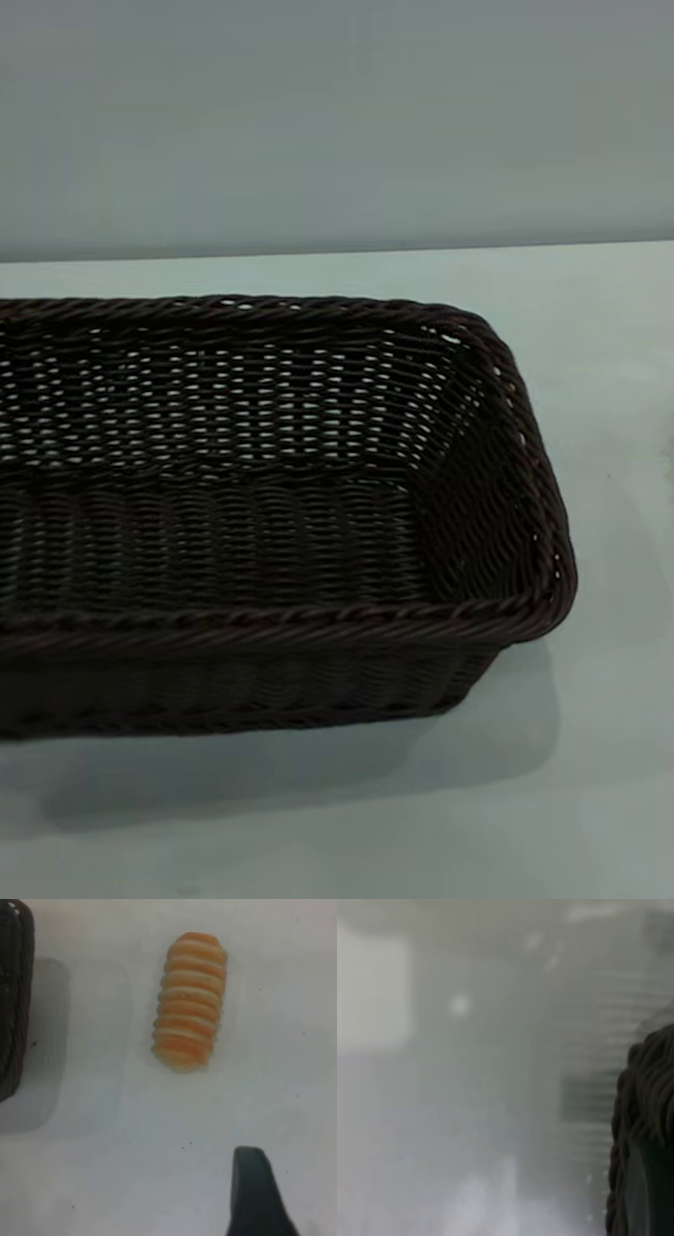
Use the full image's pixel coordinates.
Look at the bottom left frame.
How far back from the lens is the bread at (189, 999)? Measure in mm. I'd estimate 427 millimeters.
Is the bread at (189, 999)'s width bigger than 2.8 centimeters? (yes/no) Yes
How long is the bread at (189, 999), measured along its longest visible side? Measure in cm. That's around 14.4 centimeters.
